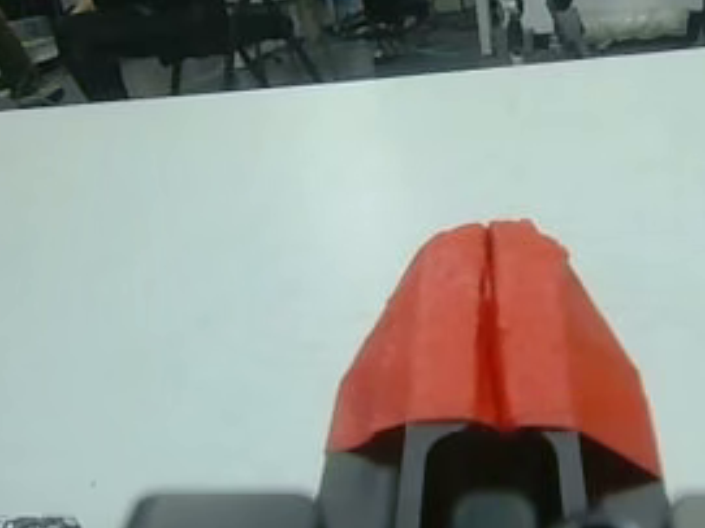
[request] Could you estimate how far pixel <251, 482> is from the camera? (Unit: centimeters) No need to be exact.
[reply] Close to 24cm.
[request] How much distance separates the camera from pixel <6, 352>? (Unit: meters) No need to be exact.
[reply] Maybe 0.37m.
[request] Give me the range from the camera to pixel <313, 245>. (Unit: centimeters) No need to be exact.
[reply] Pixel <313, 245> sits about 41cm away.
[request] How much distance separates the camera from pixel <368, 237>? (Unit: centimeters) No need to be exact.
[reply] Close to 40cm.
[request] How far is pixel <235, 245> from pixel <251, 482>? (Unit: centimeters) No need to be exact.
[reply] About 20cm apart.
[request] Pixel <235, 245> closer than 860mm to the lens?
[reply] Yes.
